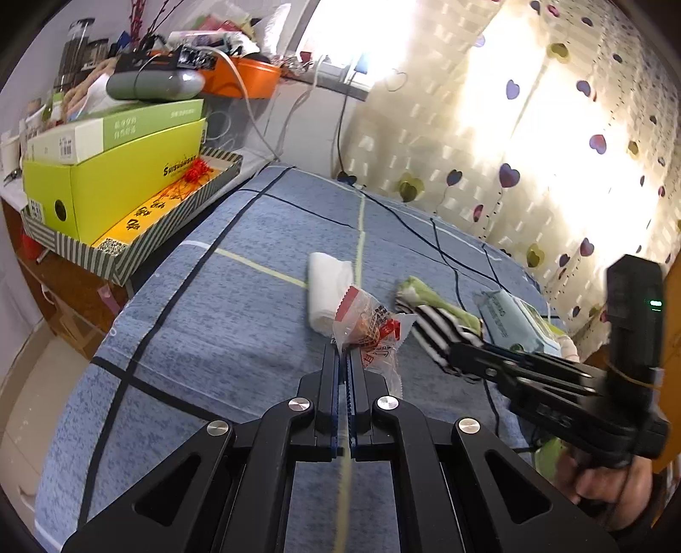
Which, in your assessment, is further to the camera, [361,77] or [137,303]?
[361,77]

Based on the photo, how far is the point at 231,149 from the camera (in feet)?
1.64

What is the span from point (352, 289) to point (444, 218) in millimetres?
559

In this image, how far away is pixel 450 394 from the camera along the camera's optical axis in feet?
0.74

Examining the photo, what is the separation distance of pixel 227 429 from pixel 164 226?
245 mm

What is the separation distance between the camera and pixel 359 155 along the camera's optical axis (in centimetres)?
52.4

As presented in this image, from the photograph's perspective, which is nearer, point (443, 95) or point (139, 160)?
point (139, 160)

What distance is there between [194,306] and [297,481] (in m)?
0.15

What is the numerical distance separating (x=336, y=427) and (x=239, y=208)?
307 millimetres

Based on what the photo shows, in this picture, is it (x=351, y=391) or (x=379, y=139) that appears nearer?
(x=351, y=391)

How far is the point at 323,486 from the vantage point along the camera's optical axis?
0.13 metres

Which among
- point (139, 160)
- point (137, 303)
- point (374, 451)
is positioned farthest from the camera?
point (139, 160)

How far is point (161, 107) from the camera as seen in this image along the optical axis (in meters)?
0.20

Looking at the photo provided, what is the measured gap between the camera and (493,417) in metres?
0.22

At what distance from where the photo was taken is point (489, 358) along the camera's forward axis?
15.0 centimetres

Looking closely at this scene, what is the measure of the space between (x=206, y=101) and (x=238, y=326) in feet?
1.48

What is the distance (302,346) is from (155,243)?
7.33 inches

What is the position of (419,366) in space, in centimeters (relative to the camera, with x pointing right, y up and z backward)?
(8.0, -7.9, -24.1)

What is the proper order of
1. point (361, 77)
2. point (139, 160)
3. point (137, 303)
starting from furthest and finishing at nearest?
1. point (361, 77)
2. point (139, 160)
3. point (137, 303)

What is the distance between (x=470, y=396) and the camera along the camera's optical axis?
0.760 feet

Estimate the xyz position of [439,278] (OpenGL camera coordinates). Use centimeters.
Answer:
(15.6, 1.1, -38.1)

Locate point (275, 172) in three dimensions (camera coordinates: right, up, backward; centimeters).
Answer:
(-11.8, 21.1, -44.8)

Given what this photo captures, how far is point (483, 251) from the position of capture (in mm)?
572
